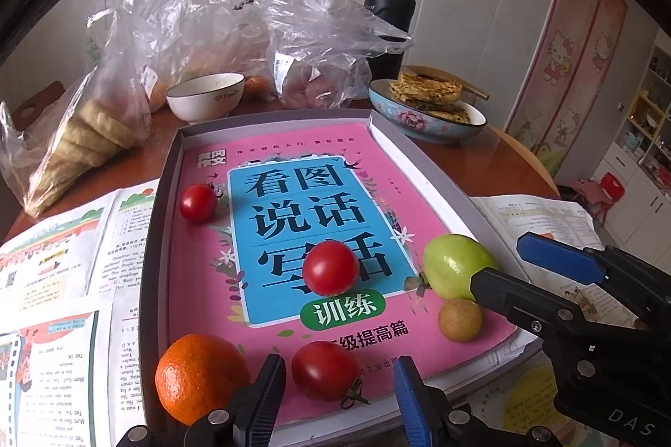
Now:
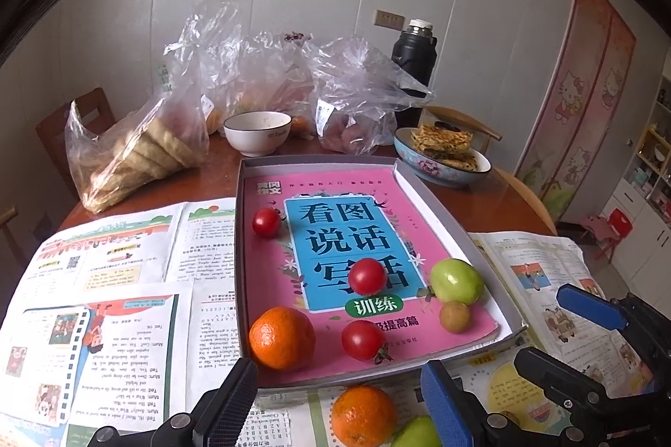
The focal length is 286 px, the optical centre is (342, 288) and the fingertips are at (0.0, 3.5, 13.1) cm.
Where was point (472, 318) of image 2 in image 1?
[485, 322]
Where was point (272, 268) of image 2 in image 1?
[203, 264]
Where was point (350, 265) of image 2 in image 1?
[307, 252]
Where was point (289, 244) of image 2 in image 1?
[227, 228]
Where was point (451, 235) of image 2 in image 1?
[447, 201]
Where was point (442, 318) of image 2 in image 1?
[442, 323]
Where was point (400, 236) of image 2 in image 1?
[378, 204]
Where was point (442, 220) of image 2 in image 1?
[434, 182]
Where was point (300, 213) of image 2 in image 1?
[246, 184]
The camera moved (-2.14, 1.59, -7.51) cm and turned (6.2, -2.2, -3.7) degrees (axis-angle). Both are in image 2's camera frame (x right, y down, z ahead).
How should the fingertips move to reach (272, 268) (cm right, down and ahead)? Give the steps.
In image 1: (203, 264)
Lens distortion: too large to triangulate
Depth ≈ 25.1 cm
Right of the camera ≈ -6.2 cm
Down from the camera ≈ -1.9 cm
Offset = (right, down, depth) − fingertips = (-6.2, -1.9, 25.1) − (0.0, 3.5, 13.1) = (-6.2, -5.4, 12.0) cm
Would the fingertips close on that exact spot? no
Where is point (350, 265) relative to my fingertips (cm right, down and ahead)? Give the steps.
In image 1: (307, 252)
Lens distortion: small
With the camera's turn undone = (307, 252) rotated by (-6.2, 2.2, 3.7) degrees = (320, 281)
Parallax in x = 320 − 350 = -30 px
Pixels from centre = 320 − 342 = -22 px
Depth = (focal length × move right − pixels from centre × move ahead) ÷ parallax = (286 × (-2.14) − (-22) × (-7.51)) ÷ (-30) = (-612.04 − 165.22) ÷ (-30) = -777.26 ÷ (-30) = 25.9 cm
Right of the camera = (x − centre x) × depth ÷ focal length = (350 − 342) × 25.9 ÷ 286 = 0.7 cm
Down from the camera = (y − centre y) × depth ÷ focal length = (265 − 288) × 25.9 ÷ 286 = -2.1 cm
Offset = (right, down, depth) − fingertips = (0.7, -2.1, 25.9) − (0.0, 3.5, 13.1) = (0.7, -5.6, 12.8) cm
Would the fingertips close on that exact spot? no
